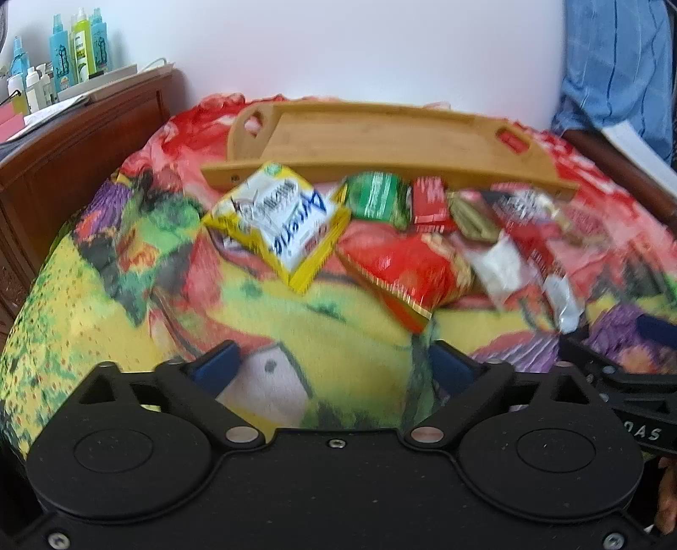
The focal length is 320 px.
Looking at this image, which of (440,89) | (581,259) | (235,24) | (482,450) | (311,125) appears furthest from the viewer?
(440,89)

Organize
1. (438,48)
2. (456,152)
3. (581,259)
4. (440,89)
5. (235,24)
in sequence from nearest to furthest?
(581,259) < (456,152) < (235,24) < (438,48) < (440,89)

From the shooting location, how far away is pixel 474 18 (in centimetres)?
50.1

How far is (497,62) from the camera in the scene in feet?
1.868

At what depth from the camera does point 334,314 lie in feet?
0.583

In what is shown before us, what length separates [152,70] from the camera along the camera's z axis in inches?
17.80

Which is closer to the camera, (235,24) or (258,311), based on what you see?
(258,311)

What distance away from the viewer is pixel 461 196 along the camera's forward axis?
252mm

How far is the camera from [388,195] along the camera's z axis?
0.758ft

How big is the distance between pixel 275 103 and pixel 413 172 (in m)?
0.294

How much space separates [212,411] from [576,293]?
226 millimetres

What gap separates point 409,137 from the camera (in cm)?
36.9

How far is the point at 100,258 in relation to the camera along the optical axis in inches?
8.28

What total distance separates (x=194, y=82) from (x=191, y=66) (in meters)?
0.042

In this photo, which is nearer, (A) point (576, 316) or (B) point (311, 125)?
(A) point (576, 316)

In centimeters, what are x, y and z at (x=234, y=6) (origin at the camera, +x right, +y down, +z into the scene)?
(-22.1, -56.8, 48.6)

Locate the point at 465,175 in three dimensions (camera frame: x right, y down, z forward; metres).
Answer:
(0.116, -0.082, 0.260)

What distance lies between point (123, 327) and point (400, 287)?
0.172 m

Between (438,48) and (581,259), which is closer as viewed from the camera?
(581,259)

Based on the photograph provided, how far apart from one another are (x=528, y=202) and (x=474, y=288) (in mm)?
118

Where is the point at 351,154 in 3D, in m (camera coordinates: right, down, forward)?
(0.016, -0.116, 0.312)

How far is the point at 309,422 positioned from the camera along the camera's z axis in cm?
13.9

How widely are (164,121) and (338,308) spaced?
0.608 m
